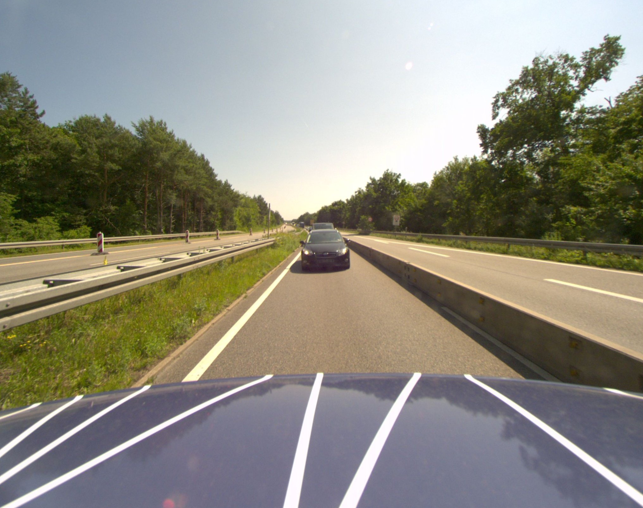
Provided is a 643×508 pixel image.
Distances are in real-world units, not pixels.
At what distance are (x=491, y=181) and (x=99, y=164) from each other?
41845 mm

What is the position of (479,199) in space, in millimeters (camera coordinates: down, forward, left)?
(-7701, 39998, -22259)

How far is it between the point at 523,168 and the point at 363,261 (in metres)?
28.4

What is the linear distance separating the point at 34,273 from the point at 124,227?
25.4 meters

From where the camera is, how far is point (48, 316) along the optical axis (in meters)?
3.19

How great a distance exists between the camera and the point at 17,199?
84.2ft

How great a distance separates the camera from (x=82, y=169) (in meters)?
27.5

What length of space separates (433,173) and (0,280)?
170 feet

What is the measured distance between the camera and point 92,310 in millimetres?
3680

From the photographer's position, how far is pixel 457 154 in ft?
162

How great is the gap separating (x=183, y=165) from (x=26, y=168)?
13199 millimetres

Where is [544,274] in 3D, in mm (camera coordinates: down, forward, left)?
(611, 9304, -7140)

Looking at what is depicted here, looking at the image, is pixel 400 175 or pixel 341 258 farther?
pixel 400 175

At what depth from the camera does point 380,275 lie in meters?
9.87

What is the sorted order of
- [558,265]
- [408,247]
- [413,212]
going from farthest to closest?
[413,212] > [408,247] > [558,265]

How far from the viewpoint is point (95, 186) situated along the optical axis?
3198cm

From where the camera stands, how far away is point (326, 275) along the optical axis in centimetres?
1008

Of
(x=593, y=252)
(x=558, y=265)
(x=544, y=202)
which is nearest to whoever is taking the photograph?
(x=593, y=252)

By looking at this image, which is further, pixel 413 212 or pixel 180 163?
pixel 413 212

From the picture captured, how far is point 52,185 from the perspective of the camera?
28686 mm

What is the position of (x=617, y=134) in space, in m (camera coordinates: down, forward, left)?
(-7.01, 16.44, -17.44)

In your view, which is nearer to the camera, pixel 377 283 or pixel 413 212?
pixel 377 283

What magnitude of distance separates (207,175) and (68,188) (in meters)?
22.7
